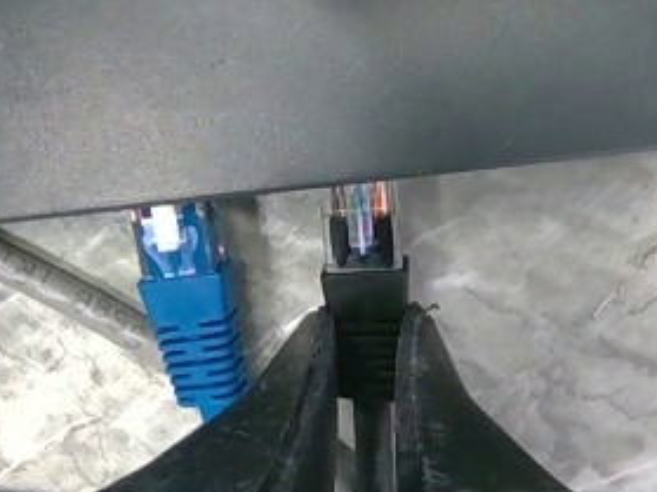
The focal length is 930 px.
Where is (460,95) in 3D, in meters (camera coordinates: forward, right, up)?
(0.124, 0.018, 0.020)

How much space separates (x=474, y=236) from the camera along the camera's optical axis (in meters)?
0.153

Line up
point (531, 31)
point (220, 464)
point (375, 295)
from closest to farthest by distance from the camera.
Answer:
point (220, 464) → point (531, 31) → point (375, 295)

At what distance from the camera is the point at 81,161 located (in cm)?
13.1

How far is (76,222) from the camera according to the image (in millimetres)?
159

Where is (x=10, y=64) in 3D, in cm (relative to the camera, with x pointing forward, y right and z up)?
(12.9, -4.3, 2.5)

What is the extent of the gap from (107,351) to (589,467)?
86 millimetres

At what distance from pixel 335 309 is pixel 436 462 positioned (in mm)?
59

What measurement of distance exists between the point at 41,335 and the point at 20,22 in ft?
0.194

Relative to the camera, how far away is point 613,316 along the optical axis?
0.504ft

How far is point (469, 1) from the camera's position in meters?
0.121

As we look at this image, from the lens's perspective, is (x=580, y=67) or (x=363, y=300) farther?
(x=363, y=300)

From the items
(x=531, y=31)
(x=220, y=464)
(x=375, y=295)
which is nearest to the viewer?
(x=220, y=464)

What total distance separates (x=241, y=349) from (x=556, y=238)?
0.056 meters

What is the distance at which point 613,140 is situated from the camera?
0.123m

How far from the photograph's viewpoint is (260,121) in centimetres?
12.7

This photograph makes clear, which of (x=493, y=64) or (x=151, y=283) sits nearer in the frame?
(x=493, y=64)

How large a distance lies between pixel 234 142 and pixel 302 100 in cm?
1.1

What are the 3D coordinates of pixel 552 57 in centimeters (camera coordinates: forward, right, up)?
(12.2, 3.0, 2.5)

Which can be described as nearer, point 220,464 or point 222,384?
point 220,464

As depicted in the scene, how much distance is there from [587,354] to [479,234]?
28 millimetres

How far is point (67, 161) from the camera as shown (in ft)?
0.430

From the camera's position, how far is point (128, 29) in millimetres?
126
